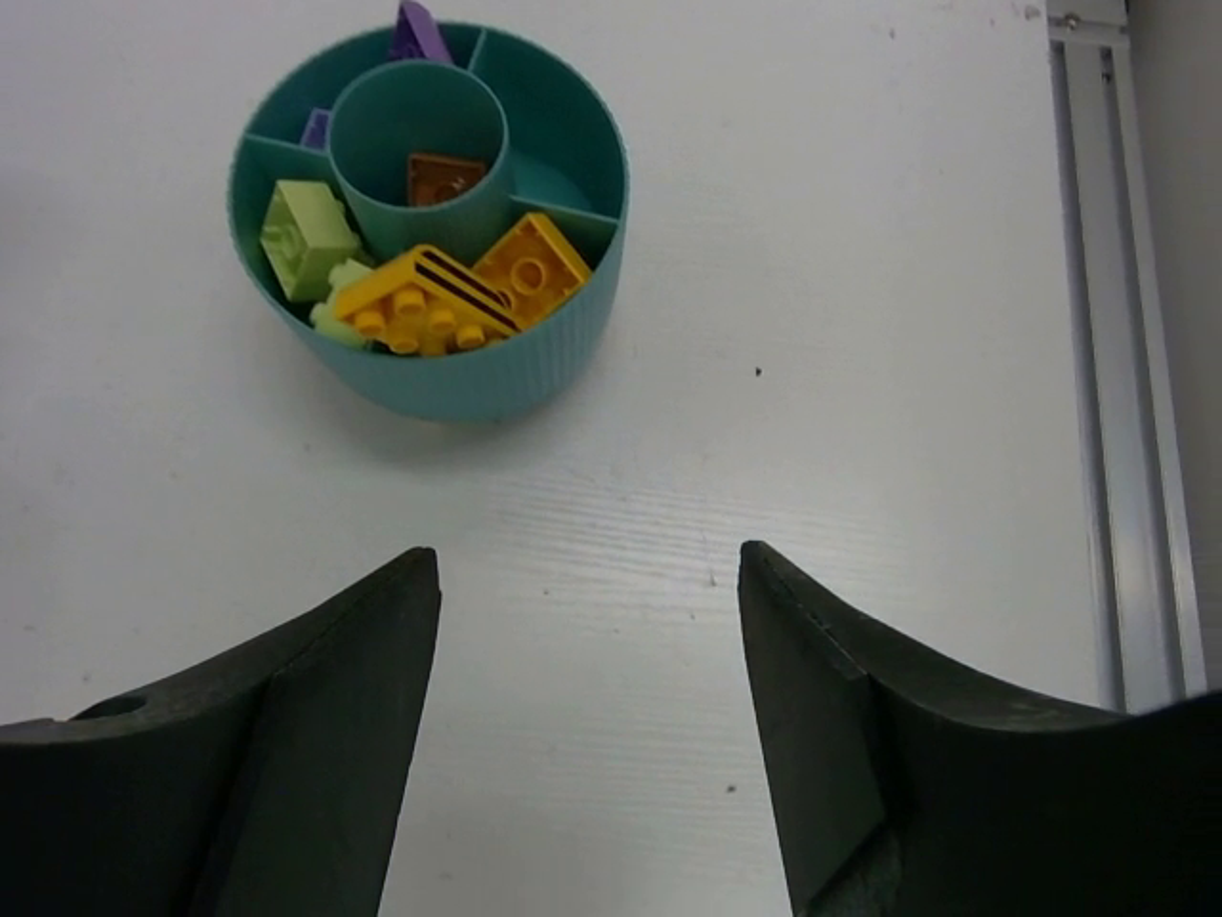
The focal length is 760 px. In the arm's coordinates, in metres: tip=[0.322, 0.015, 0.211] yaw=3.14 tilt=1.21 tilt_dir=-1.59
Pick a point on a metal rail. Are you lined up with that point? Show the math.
Metal rail: at (1127, 383)
Where the gripper would land, going straight down: (583, 652)
Offset right in the picture ≈ 0.287 m
Offset up in the picture ≈ 0.137 m
Picture right, in the arm's axes = (cos(yaw), sin(yaw)) = (cos(3.14), sin(3.14)) = (-1.000, 0.002)
Picture up, in the arm's axes = (-sin(yaw), cos(yaw)) = (-0.002, -1.000)
Move = offset right * picture right + offset up * picture up = 0.287 * (-1.000, 0.002) + 0.137 * (-0.002, -1.000) = (-0.287, -0.136) m
Target = tip + move = (0.322, 0.015) + (-0.287, -0.136) = (0.035, -0.121) m
Distance to move = sqrt((-0.287)^2 + (-0.136)^2) = 0.318 m
Lined up (within 0.02 m)? 0.318 >= 0.02, so no
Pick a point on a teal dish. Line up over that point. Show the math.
Teal dish: at (459, 383)
Where the gripper would land, going straight down: (583, 652)
Offset right in the picture ≈ -0.048 m
Offset up in the picture ≈ 0.093 m
Picture right, in the arm's axes = (cos(yaw), sin(yaw)) = (cos(3.14), sin(3.14)) = (-1.000, 0.002)
Picture up, in the arm's axes = (-sin(yaw), cos(yaw)) = (-0.002, -1.000)
Move = offset right * picture right + offset up * picture up = -0.048 * (-1.000, 0.002) + 0.093 * (-0.002, -1.000) = (0.048, -0.093) m
Target = tip + move = (0.322, 0.015) + (0.048, -0.093) = (0.370, -0.078) m
Distance to move = sqrt(0.048^2 + (-0.093)^2) = 0.105 m
Lined up already (within 0.02 m)? 0.105 >= 0.02, so no
